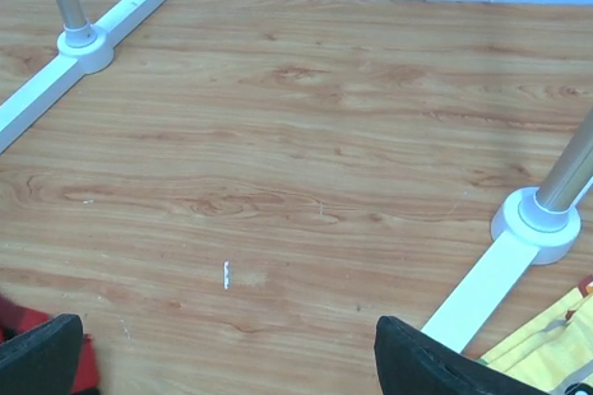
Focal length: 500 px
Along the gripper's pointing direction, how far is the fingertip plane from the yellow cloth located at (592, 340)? 0.096 m.
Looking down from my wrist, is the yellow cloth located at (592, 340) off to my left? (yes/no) No.
